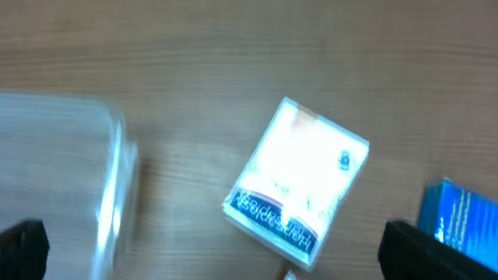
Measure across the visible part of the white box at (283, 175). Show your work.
Actual size: about 7.8 cm
Edge pixels: (251, 157), (338, 207)
Size in pixels = sqrt((338 - 251)^2 + (207 - 157)^2) = 100 px
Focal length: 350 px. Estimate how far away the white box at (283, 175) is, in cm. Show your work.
Depth = focal length * actual size / size in pixels = 350 * 7.8 / 100 = 27.3 cm
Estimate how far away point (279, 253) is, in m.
0.30
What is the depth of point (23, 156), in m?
0.34
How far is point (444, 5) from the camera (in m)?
0.36
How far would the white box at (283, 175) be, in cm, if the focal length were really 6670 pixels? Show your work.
Depth = focal length * actual size / size in pixels = 6670 * 7.8 / 100 = 520.3 cm
